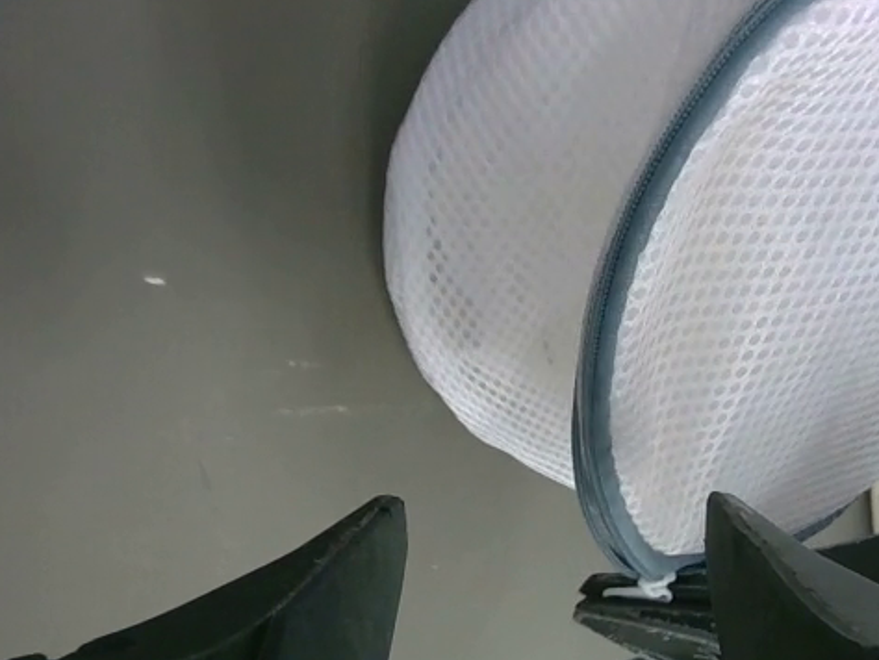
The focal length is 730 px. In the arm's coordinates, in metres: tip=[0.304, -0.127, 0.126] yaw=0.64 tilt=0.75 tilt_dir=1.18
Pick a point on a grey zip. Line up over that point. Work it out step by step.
Grey zip: pixel (607, 303)
Going straight down, the gripper lands at: (329, 343)
Offset right in the image ≈ 0.015 m
Offset up in the image ≈ 0.041 m
Image right, in the arm's axes = (cos(yaw), sin(yaw)) = (cos(0.64), sin(0.64)) = (0.802, 0.597)
Image up, in the arm's axes = (-sin(yaw), cos(yaw)) = (-0.597, 0.802)
Move = offset right * image right + offset up * image up = 0.015 * (0.802, 0.597) + 0.041 * (-0.597, 0.802) = (-0.012, 0.042) m
Target = tip + move = (0.304, -0.127) + (-0.012, 0.042) = (0.292, -0.085) m
Length of the move = sqrt((-0.012)^2 + 0.042^2) = 0.044 m
Lined up before the move (within 0.02 m)? 0.044 >= 0.02, so no
